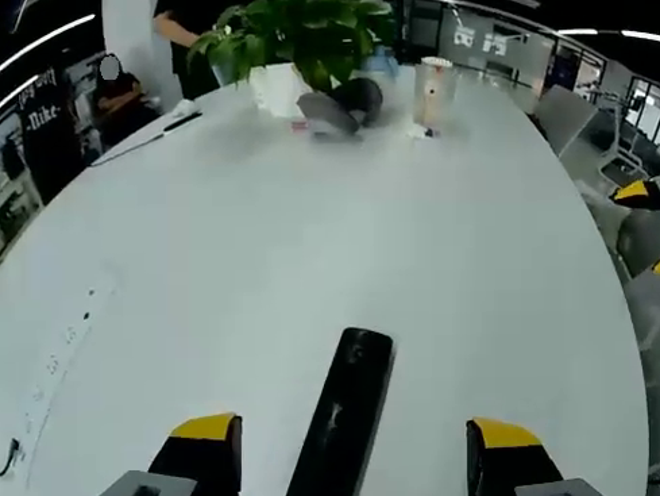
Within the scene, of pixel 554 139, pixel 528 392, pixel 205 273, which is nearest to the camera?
pixel 528 392

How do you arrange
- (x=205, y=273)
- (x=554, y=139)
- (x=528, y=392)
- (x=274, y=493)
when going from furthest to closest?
(x=554, y=139), (x=205, y=273), (x=528, y=392), (x=274, y=493)

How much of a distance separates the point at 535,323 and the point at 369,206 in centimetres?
21.5

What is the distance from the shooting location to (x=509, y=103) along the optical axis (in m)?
0.793

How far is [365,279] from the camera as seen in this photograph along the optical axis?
0.809ft

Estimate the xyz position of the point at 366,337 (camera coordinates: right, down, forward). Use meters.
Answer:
(0.025, 0.063, 0.193)

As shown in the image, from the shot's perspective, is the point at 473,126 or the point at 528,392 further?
the point at 473,126

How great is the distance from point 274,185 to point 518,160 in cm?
43.2

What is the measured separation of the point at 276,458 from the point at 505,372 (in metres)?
0.179

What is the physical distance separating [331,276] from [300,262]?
0.034m

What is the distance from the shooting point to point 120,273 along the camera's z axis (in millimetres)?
271

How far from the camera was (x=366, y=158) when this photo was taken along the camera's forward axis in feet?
1.334

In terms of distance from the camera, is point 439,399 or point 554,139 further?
point 554,139

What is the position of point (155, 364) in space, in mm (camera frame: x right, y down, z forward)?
(-150, 91, 194)

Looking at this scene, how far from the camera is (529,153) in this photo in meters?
0.463

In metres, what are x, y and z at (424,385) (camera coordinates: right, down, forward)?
(0.065, 0.096, 0.175)

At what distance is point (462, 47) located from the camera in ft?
13.852

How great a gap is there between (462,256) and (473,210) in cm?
8.7

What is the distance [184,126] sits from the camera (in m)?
0.629

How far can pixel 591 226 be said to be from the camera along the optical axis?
29.8 cm

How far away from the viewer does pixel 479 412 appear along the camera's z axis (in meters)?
0.154

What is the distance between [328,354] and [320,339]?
0.55 inches

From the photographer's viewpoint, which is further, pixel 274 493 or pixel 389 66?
pixel 389 66
